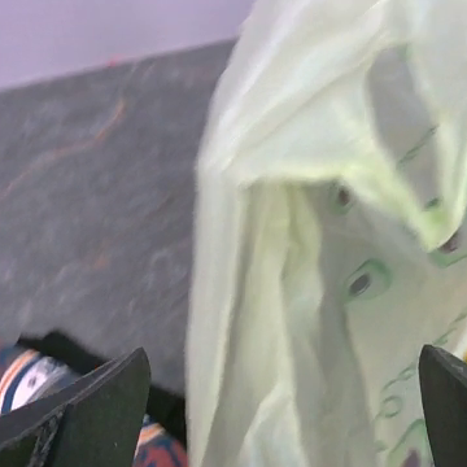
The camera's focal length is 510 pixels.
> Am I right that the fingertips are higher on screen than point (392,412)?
Yes.
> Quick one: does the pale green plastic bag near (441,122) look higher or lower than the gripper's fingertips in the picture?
In the picture, the pale green plastic bag near (441,122) appears higher than the gripper's fingertips.
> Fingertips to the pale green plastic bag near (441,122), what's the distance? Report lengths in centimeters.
Measured from the fingertips, the pale green plastic bag is 16.1 cm away.
